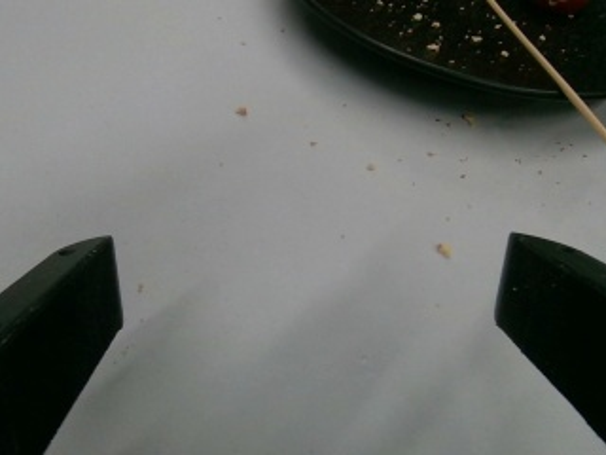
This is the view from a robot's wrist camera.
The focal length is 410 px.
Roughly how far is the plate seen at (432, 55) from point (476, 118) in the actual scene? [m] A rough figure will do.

0.03

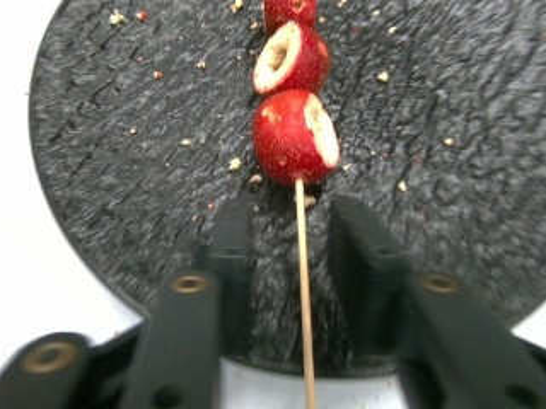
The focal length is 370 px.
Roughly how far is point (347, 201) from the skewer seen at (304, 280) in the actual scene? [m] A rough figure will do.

0.03

